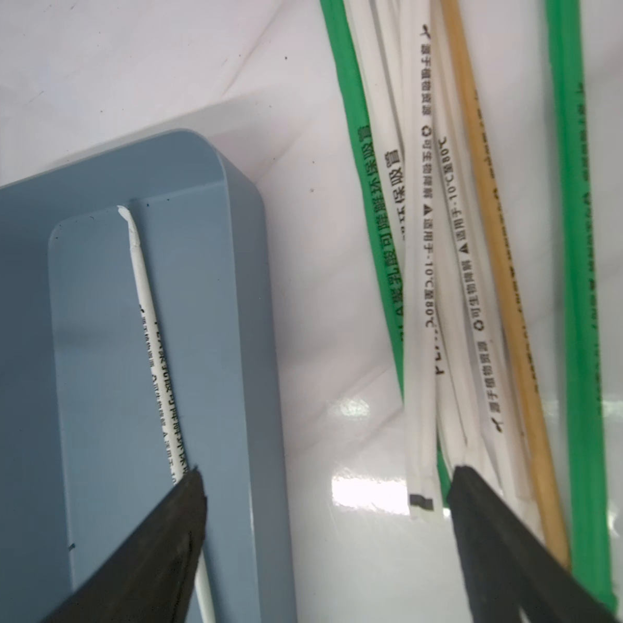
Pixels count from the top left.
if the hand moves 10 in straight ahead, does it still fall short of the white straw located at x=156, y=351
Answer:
nope
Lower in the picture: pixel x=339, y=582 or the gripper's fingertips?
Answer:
pixel x=339, y=582
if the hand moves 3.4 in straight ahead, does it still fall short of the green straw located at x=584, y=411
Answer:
nope
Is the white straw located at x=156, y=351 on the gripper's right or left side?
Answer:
left
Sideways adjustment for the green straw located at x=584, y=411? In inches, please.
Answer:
right by 3.7 in
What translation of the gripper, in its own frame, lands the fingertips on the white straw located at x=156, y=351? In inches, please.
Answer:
left by 3.9 in, down by 0.9 in, forward by 4.0 in
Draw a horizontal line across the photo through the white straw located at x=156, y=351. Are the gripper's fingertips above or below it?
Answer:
below
